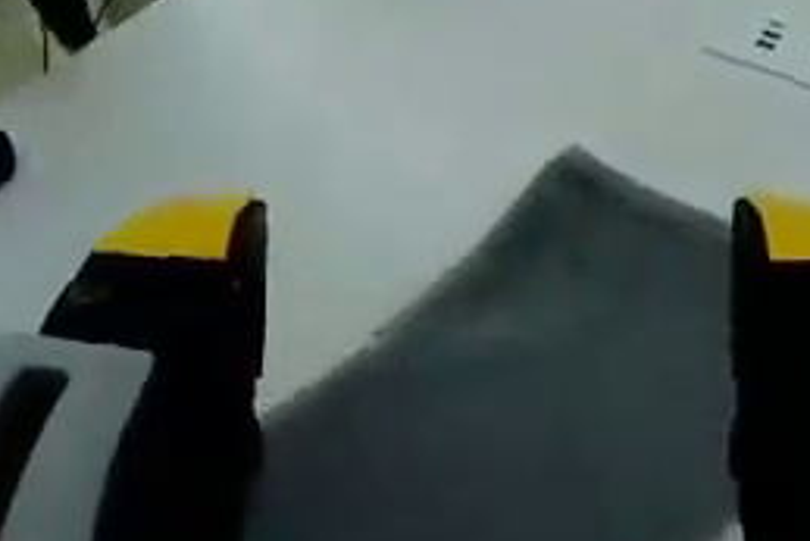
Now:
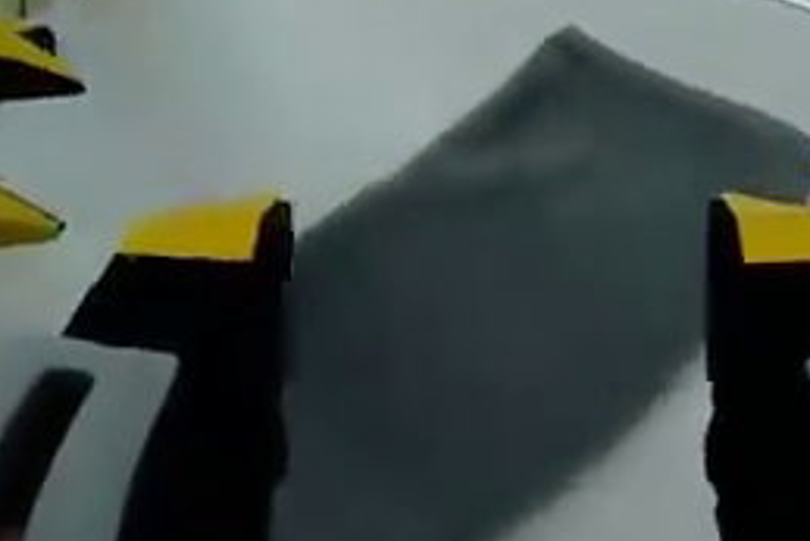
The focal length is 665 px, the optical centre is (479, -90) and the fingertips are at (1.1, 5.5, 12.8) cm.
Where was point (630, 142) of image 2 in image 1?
[644, 282]
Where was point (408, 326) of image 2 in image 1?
[411, 509]
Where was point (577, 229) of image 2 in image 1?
[590, 393]
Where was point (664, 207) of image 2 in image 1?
[688, 361]
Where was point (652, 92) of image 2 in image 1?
[667, 221]
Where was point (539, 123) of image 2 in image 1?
[542, 268]
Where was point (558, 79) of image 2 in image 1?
[561, 212]
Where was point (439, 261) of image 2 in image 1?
[440, 437]
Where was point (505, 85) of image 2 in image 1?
[502, 223]
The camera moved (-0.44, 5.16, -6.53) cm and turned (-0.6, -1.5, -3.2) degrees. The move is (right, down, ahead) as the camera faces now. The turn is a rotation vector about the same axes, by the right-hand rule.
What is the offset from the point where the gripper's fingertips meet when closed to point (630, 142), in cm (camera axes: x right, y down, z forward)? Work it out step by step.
Same point in image 1: (644, 282)
Lens distortion: too large to triangulate
Depth ≈ 32.9 cm
Right of the camera ≈ 7.9 cm
Down from the camera ≈ 12.2 cm
From the fingertips = (right, down, depth) - fingertips = (7.9, 12.2, 32.9) - (1.1, 5.5, 12.8) = (6.8, 6.7, 20.1) cm
Is that point where the fingertips would close? no
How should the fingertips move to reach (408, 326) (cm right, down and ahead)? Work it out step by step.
Same point in image 1: (411, 509)
Lens distortion: too large to triangulate
Depth ≈ 25.6 cm
Right of the camera ≈ -3.2 cm
Down from the camera ≈ 18.8 cm
From the fingertips = (right, down, depth) - fingertips = (-3.2, 18.8, 25.6) - (1.1, 5.5, 12.8) = (-4.3, 13.3, 12.8) cm
Is that point where the fingertips would close? no
